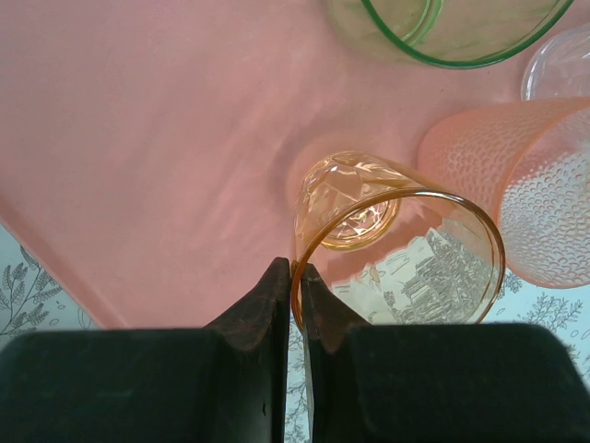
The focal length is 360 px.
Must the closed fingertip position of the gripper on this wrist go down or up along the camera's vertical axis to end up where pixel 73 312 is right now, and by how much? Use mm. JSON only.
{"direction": "down", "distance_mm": 41}

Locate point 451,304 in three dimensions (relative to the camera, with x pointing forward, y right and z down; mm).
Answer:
(168, 75, 38)

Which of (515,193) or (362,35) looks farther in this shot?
(515,193)

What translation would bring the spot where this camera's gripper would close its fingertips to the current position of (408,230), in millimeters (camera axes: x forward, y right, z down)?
(59, 67, -14)

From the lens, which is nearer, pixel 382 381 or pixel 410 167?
pixel 382 381

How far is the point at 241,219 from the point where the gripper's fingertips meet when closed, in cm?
8.6

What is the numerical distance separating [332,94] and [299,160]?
42mm

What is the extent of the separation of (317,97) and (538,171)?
6.00 inches

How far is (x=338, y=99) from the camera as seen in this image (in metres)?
0.207

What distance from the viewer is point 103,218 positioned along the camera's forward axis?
0.216m

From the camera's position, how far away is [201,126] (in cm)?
20.5

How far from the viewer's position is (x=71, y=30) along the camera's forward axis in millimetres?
182

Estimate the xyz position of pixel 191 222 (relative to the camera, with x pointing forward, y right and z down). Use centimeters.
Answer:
(22.3, -6.2, 0.0)

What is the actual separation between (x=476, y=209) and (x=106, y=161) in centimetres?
19.1

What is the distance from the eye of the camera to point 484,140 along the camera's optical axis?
15.2 cm

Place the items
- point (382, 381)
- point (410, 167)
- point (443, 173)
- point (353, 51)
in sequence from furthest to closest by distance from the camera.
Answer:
point (410, 167) → point (353, 51) → point (443, 173) → point (382, 381)

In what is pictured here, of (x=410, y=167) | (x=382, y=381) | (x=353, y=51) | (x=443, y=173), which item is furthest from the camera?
(x=410, y=167)

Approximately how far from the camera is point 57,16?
0.590ft

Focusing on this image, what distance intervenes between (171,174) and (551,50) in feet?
0.779

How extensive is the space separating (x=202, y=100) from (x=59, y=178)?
94mm

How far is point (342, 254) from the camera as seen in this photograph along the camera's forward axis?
220 millimetres

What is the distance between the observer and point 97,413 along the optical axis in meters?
0.029

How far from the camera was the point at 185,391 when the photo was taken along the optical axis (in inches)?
1.17

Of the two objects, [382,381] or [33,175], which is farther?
[33,175]

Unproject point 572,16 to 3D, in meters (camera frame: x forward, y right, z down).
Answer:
(0.206, 0.161, -0.118)

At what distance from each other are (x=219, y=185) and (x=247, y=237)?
3.8cm

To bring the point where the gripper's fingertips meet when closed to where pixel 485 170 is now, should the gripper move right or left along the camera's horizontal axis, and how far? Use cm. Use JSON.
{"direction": "right", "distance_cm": 7.6}
